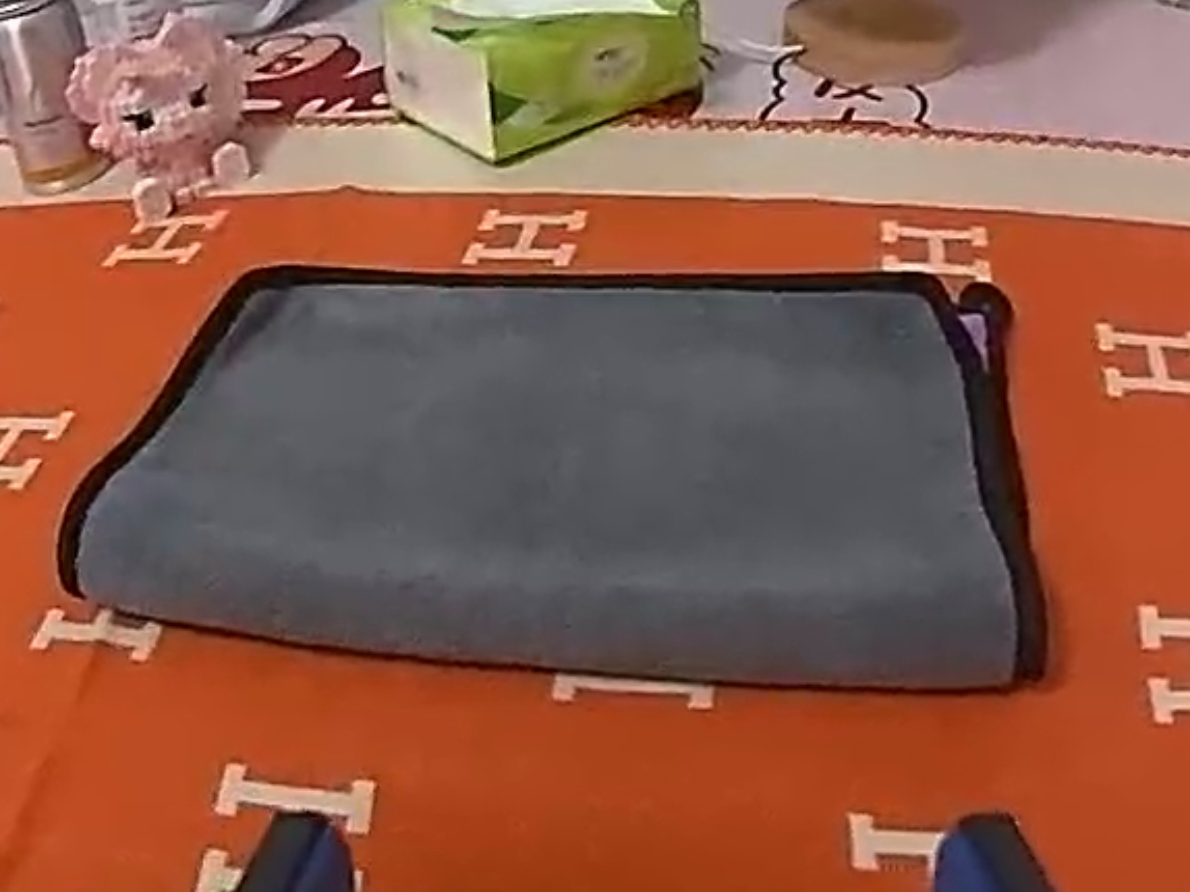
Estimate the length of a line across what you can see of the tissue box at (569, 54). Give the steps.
Actual span ≈ 15.9 cm
Opposite edges: (385, 81), (699, 36)
Span in pixels = √((699 - 385)² + (81 - 36)²) = 317 px
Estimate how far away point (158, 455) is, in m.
0.41
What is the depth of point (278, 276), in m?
0.49
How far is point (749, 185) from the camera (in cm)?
56.5
